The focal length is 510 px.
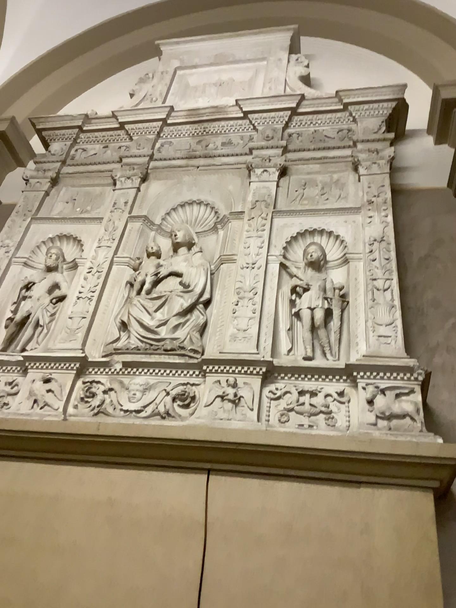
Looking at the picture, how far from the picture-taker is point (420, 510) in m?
1.55

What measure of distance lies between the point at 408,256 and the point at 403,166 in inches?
28.0

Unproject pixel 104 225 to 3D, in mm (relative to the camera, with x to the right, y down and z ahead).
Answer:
(-672, -415, 2736)

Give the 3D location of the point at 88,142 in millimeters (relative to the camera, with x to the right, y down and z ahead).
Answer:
(-890, -1009, 3195)

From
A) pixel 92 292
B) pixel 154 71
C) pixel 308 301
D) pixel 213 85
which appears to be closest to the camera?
pixel 308 301

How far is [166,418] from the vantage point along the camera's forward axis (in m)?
1.92

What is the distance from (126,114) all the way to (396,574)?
113 inches

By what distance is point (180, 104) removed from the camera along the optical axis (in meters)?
3.19

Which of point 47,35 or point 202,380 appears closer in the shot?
point 202,380

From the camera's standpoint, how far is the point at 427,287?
2.33 meters

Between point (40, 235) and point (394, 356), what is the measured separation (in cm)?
195

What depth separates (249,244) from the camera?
2434mm

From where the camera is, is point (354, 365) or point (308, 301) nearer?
point (354, 365)

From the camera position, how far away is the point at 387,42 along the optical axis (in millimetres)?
3498

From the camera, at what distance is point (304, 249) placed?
2398 mm

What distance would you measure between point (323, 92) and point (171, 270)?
5.16ft

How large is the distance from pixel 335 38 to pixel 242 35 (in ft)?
2.30

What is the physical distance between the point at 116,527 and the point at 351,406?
0.90 meters

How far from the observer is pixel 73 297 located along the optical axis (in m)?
2.42

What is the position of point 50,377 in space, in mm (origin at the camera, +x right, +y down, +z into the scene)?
(-745, 312, 2107)

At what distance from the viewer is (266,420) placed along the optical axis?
1.83 metres

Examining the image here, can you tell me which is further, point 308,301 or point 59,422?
point 308,301

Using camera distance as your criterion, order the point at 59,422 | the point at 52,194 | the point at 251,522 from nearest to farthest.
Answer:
1. the point at 251,522
2. the point at 59,422
3. the point at 52,194
